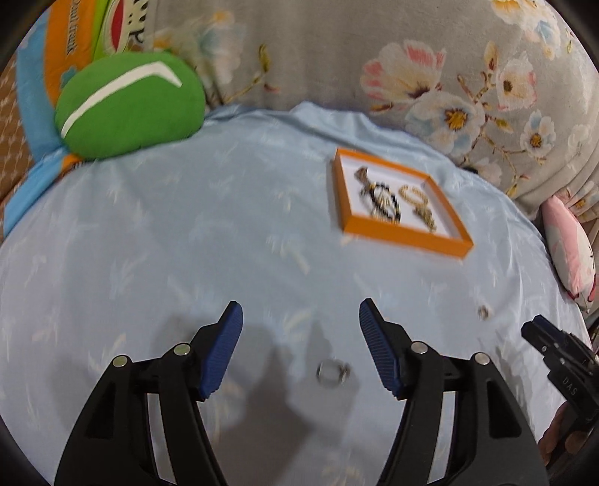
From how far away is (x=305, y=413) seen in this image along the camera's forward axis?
0.13 meters

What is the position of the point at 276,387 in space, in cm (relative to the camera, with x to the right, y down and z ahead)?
(-1.6, 10.0, 13.6)

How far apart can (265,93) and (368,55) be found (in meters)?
0.25

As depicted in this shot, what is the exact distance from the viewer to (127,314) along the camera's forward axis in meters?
0.14

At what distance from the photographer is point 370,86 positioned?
0.41 meters

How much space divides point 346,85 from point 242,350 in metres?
0.53

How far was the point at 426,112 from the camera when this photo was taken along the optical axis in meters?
0.43

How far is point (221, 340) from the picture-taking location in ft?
0.28

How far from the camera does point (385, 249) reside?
0.873 ft

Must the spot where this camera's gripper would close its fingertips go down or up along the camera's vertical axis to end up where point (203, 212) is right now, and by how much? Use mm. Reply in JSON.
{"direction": "up", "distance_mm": 70}

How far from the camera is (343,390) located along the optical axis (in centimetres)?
14.2

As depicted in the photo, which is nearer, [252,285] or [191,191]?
[252,285]

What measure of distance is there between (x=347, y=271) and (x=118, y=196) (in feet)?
1.00

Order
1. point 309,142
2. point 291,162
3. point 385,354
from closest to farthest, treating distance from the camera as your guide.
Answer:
point 385,354, point 291,162, point 309,142

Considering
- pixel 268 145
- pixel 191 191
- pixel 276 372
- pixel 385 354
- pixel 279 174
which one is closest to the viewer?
pixel 385 354

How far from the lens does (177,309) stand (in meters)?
0.16

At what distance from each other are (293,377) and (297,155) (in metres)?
0.36

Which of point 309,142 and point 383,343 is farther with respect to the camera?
point 309,142

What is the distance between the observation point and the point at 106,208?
0.21 m

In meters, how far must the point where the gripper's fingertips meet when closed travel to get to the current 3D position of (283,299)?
0.06

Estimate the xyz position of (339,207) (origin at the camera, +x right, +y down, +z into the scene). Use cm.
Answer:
(5.4, -4.9, 30.9)

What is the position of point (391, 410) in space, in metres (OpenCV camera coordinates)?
(0.070, 0.129, 0.132)

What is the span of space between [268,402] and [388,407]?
0.09 m

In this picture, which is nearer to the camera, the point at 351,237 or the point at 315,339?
the point at 315,339

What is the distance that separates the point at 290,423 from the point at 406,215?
12.69 inches

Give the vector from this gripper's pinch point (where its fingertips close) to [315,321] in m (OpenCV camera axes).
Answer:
(0.013, 0.030, 0.051)

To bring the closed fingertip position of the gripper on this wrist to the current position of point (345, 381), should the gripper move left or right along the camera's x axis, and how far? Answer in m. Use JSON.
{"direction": "right", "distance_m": 0.034}
